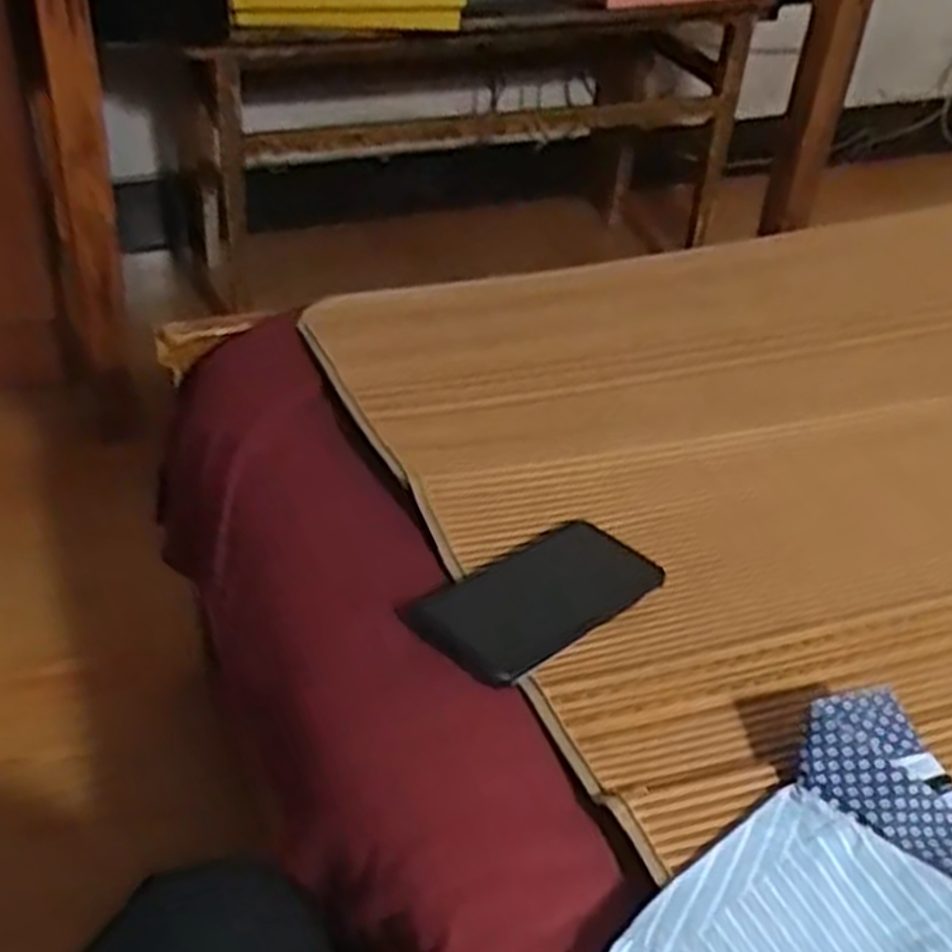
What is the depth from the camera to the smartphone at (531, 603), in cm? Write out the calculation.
Opposite edges: (445, 657), (621, 541)
Actual size parallel to the image plane: about 13.4 cm
Size in the image = sqrt((621 - 445)^2 + (657 - 541)^2) = 211 px
Focal length: about 1070 px
Distance from the camera = focal length * actual size / size in the image = 1070 * 13.4 / 211 = 68.0 cm
